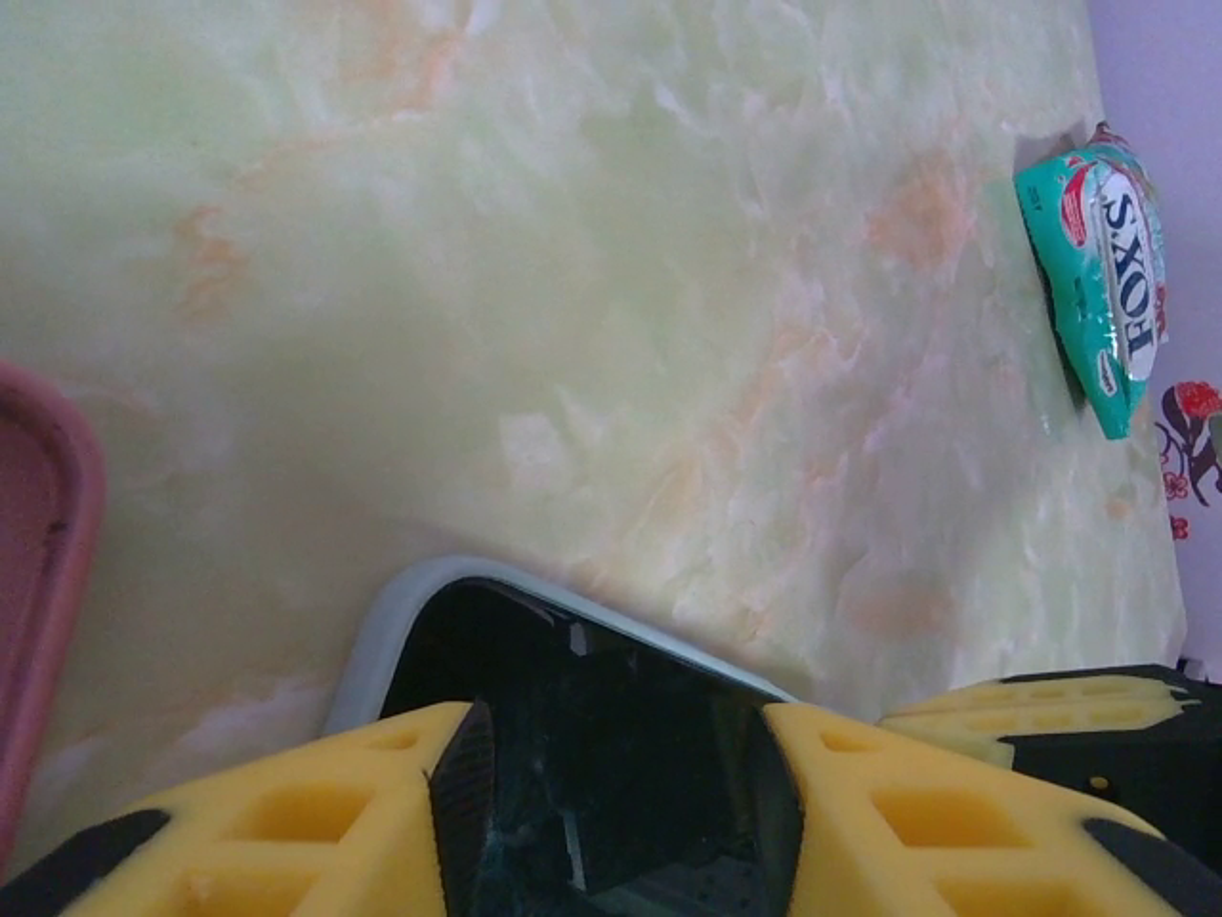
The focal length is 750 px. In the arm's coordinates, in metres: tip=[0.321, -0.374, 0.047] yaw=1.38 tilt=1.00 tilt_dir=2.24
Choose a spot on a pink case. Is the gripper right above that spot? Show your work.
Pink case: at (52, 476)
Going straight down, the gripper lands at: (507, 676)
Gap right in the image ≈ -0.059 m
Gap up in the image ≈ 0.024 m
Image right, in the arm's axes = (cos(yaw), sin(yaw)) = (cos(1.38), sin(1.38)) = (0.190, 0.982)
Image up, in the arm's axes = (-sin(yaw), cos(yaw)) = (-0.982, 0.190)
Move = gap right × image right + gap up × image up = -0.059 × (0.190, 0.982) + 0.024 × (-0.982, 0.190) = (-0.035, -0.053) m
Target = tip + move = (0.321, -0.374) + (-0.035, -0.053) = (0.286, -0.427) m
Length of the move = √((-0.035)² + (-0.053)²) = 0.064 m
Lined up (within 0.02 m)? 0.064 ≥ 0.02, so no
